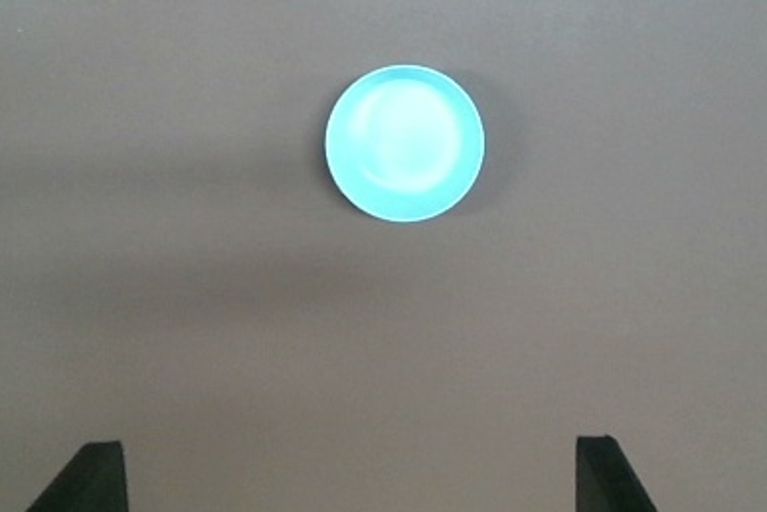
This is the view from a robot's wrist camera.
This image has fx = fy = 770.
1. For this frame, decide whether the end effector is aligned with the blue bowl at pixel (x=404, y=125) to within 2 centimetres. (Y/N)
N.
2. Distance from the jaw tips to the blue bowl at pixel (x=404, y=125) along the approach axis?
44.1 centimetres.
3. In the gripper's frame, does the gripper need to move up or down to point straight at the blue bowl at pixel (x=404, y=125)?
Up.
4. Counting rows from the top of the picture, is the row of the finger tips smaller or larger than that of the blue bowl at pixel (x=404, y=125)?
Larger.
